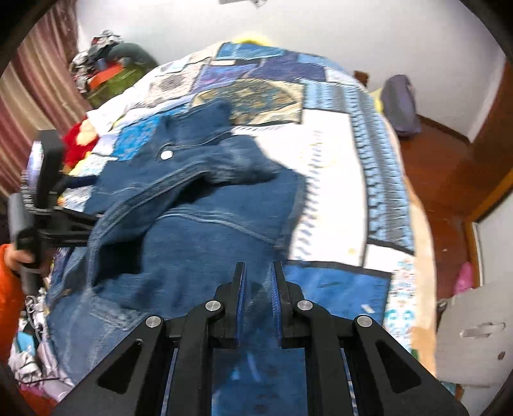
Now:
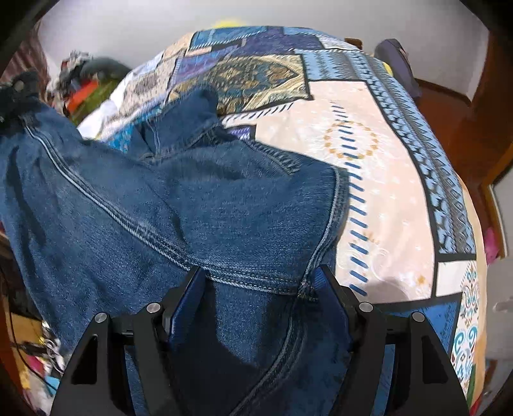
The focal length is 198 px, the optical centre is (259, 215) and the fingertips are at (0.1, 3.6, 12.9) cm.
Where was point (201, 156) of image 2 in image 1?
[213, 151]
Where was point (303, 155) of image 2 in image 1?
[282, 163]
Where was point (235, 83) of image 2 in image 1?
[247, 101]
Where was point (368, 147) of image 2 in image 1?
[330, 161]
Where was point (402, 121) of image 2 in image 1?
[369, 148]
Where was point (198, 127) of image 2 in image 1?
[214, 131]
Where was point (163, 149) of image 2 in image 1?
[183, 142]
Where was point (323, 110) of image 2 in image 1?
[307, 133]
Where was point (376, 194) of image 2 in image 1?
[327, 191]
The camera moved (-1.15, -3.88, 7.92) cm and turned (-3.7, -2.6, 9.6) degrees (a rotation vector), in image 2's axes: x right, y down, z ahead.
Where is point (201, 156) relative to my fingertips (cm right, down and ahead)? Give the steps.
Same point in image 1: (213, 151)
Lens distortion: small
Corrected for the turn = (213, 151) rotated by (3.7, 2.6, -9.6) degrees = (210, 145)
Disparity in y = 145 − 156 = -11 px
Pixels from centre = 145 − 215 = -70 px
Depth = (focal length × move down − pixels from centre × move ahead) / disparity = (198 × (-3.88) − (-70) × 7.92) / (-11) = (-768.24 − (-554.4)) / (-11) = -213.84 / (-11) = 19.4 cm
Right of the camera ≈ -6.1 cm
Down from the camera ≈ -6.3 cm
From the fingertips = (right, down, depth) − fingertips = (-6.1, -6.3, 19.4) − (0.1, 3.6, 12.9) = (-6.2, -9.9, 6.5) cm
Would the fingertips close on that exact spot? no
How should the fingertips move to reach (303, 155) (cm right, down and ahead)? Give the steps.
Same point in image 1: (282, 163)
Lens distortion: too large to triangulate
Depth by eye ≈ 15.7 cm
Right of the camera ≈ 3.7 cm
Down from the camera ≈ -5.0 cm
From the fingertips = (right, down, depth) − fingertips = (3.7, -5.0, 15.7) − (0.1, 3.6, 12.9) = (3.6, -8.6, 2.8) cm
Would the fingertips close on that exact spot? no
